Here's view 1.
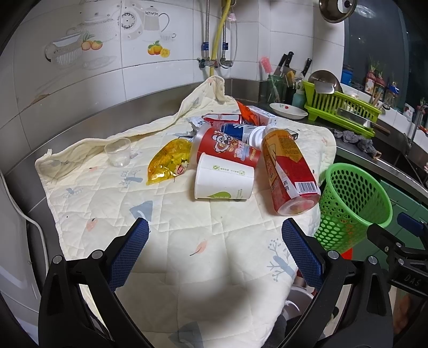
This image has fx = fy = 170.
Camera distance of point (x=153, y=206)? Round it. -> 25 centimetres
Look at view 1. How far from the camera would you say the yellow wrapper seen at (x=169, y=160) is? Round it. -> 30 centimetres
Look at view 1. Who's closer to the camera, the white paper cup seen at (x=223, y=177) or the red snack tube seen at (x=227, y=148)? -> the white paper cup
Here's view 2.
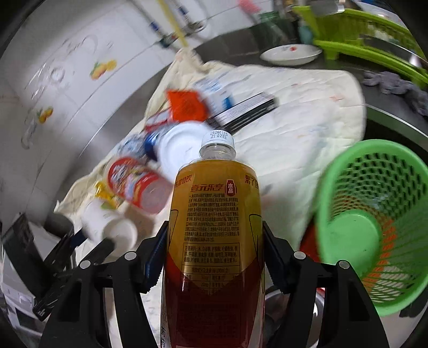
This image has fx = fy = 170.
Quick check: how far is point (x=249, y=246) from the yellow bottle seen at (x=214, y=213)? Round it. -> 3 centimetres
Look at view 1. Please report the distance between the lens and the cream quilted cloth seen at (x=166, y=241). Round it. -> 20 centimetres
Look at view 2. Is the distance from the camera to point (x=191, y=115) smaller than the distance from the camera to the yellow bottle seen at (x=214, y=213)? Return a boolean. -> false
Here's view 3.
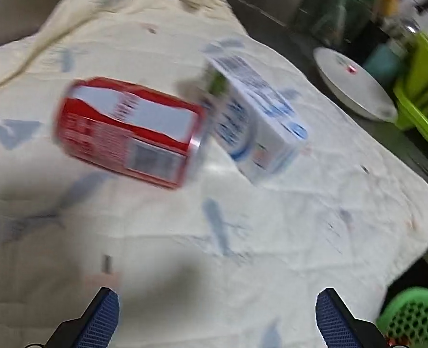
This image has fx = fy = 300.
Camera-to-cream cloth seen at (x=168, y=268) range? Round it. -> 20 centimetres
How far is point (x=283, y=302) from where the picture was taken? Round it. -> 21 centimetres
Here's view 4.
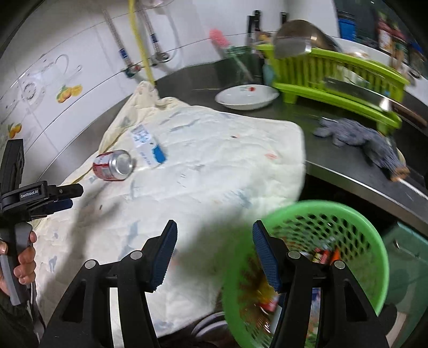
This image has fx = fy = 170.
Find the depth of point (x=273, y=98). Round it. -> 38 centimetres
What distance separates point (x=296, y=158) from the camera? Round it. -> 26 centimetres
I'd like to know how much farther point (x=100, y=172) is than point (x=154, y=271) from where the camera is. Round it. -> 25 centimetres
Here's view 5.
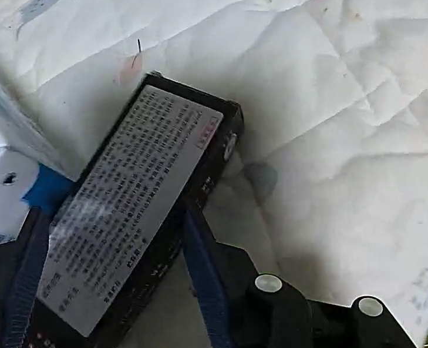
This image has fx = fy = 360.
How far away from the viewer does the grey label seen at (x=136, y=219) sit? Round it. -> 13 centimetres
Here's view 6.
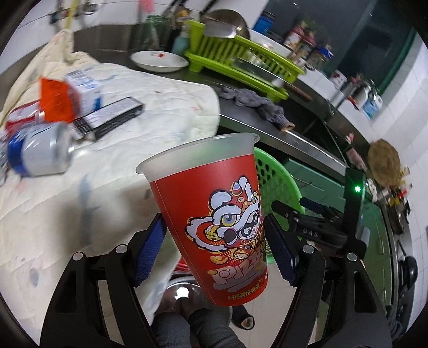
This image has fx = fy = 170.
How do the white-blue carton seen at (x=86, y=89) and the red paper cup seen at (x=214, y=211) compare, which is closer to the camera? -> the red paper cup
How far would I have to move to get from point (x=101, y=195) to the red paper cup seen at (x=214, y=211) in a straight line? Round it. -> 16 centimetres
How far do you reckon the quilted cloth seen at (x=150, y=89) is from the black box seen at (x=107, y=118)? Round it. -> 16 centimetres
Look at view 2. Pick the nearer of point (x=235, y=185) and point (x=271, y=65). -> point (x=235, y=185)
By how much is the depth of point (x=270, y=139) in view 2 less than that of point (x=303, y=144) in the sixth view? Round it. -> 25 centimetres
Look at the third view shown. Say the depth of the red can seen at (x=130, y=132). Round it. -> 19 centimetres
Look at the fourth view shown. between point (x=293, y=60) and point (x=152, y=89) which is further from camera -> point (x=152, y=89)
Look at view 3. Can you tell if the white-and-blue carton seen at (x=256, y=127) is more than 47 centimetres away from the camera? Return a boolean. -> false
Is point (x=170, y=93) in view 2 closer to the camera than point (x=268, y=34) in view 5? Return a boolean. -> false
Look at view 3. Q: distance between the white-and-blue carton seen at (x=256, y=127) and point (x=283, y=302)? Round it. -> 14 centimetres
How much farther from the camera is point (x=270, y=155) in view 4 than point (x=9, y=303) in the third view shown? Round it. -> 13 centimetres
